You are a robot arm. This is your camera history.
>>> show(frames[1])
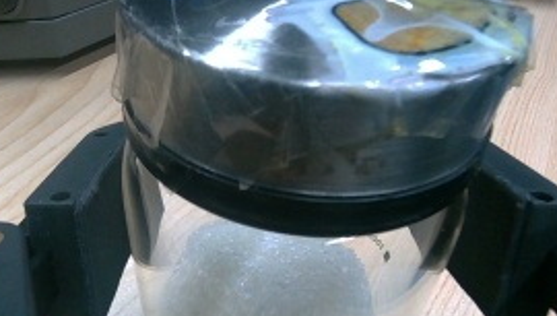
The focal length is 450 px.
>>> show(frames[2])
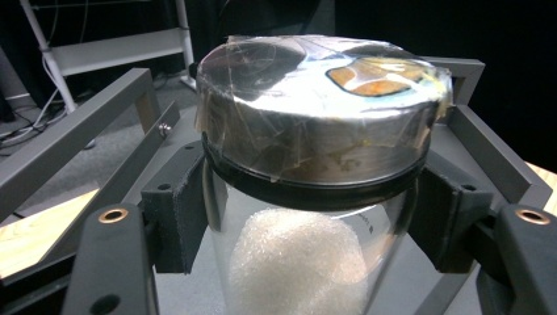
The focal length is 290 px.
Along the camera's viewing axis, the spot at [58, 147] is 0.19 meters out.
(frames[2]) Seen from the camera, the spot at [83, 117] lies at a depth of 0.21 meters.
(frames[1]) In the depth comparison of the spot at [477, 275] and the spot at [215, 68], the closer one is the spot at [215, 68].
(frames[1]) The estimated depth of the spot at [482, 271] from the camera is 0.09 meters.
